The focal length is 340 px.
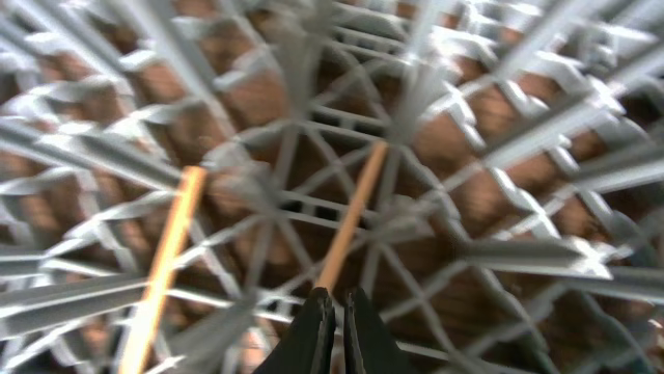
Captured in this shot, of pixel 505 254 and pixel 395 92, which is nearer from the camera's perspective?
pixel 505 254

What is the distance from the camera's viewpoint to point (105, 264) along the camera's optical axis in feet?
0.57

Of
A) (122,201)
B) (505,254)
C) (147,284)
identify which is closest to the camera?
(505,254)

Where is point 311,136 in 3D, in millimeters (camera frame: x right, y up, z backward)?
(-12, 27, -180)

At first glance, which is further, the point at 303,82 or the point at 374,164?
the point at 374,164

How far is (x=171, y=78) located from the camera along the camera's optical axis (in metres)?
0.20

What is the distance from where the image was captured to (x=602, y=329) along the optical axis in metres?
0.17

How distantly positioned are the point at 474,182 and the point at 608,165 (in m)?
0.06

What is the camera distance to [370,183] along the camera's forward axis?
17.3cm

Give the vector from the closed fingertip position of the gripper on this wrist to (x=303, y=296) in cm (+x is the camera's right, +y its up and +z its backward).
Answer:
(-1.4, -1.9, -6.9)

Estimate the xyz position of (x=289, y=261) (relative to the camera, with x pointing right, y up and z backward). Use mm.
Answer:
(-23, -38, -176)

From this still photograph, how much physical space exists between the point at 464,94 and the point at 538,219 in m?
0.08

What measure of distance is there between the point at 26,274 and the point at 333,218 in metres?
0.14

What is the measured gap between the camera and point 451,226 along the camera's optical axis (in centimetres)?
17.5

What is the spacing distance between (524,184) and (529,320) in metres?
0.07

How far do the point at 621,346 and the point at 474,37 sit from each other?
0.18 meters

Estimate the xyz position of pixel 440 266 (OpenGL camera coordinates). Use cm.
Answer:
(5.6, -4.1, -17.7)

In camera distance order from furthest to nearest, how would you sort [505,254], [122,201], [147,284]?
[122,201]
[147,284]
[505,254]

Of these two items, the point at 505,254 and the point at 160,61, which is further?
the point at 160,61

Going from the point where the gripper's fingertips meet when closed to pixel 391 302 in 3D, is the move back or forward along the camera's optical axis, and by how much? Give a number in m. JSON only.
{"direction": "forward", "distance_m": 0.075}

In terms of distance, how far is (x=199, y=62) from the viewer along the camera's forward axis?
6.17 inches

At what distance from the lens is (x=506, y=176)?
0.18 meters

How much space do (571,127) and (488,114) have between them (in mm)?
79

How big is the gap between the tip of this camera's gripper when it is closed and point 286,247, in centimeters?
8.5

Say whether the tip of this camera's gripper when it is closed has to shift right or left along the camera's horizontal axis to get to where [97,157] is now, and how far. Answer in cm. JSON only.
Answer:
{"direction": "left", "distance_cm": 7.7}

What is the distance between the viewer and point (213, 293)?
0.554 ft

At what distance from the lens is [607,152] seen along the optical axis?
7.74 inches
